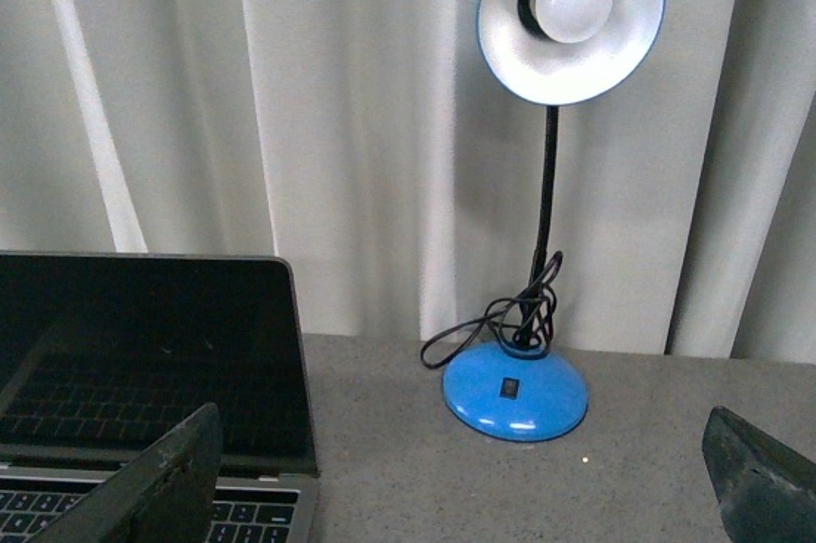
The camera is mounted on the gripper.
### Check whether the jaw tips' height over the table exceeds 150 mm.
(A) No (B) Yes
B

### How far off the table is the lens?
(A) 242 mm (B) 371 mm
B

